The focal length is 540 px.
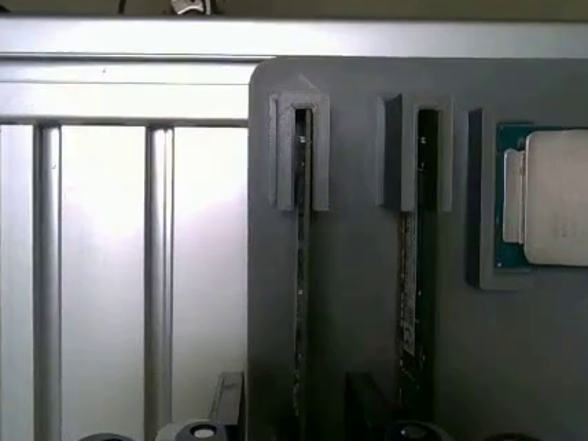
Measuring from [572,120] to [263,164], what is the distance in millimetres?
102

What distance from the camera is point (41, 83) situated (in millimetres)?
179

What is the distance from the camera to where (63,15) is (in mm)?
178

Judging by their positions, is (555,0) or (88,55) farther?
(555,0)

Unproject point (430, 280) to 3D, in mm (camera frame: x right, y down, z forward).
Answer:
(42, 18, 173)

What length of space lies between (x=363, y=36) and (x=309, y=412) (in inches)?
5.07

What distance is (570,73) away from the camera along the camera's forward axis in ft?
0.602

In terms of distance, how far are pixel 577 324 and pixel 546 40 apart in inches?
3.82

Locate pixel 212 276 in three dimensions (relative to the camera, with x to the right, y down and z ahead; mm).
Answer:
(-29, 20, 189)

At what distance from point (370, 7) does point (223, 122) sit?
93.8 centimetres

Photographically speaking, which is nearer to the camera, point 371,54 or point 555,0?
point 371,54

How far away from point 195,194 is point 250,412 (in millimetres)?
76

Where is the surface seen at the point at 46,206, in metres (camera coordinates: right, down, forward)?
(-0.087, -0.005, 0.184)

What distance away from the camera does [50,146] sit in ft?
0.599

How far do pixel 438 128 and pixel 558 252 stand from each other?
57mm

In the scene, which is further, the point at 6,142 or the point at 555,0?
the point at 555,0

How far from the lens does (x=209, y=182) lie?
0.187 m

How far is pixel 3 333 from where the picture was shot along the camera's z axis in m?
0.185

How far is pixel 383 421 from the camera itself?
114mm

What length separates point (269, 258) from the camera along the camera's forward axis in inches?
7.16

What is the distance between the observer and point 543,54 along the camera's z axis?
0.185 meters
